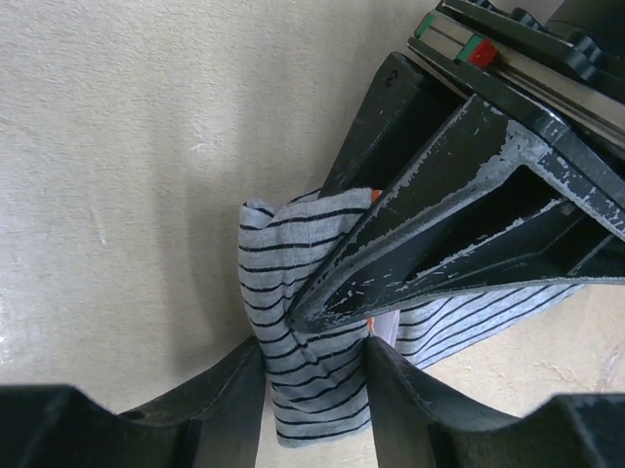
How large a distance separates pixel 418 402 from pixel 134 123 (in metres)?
0.11

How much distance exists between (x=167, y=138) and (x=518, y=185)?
0.10 meters

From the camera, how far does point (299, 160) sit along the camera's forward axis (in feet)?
0.47

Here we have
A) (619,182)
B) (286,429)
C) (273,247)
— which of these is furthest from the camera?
(286,429)

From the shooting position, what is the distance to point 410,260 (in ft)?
0.39

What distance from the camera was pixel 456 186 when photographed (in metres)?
0.09

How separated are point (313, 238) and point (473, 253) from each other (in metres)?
0.04

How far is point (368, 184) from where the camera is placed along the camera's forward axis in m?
0.13

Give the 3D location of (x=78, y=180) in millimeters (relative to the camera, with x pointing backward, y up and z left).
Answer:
(-121, 15, 66)

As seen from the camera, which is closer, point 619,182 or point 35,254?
point 619,182

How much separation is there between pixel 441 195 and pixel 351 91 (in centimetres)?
6.8

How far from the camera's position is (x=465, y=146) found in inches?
3.57

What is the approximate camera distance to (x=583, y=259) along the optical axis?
121 mm

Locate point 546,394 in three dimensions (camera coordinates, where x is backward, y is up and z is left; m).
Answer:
(-0.229, -0.089, -0.129)

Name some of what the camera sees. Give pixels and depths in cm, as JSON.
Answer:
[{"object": "grey striped underwear", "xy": [291, 253], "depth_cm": 11.8}]

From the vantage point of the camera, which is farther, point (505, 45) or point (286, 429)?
point (286, 429)

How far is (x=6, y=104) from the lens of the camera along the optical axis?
0.11m

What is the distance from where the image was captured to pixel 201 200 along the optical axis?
13.6 centimetres
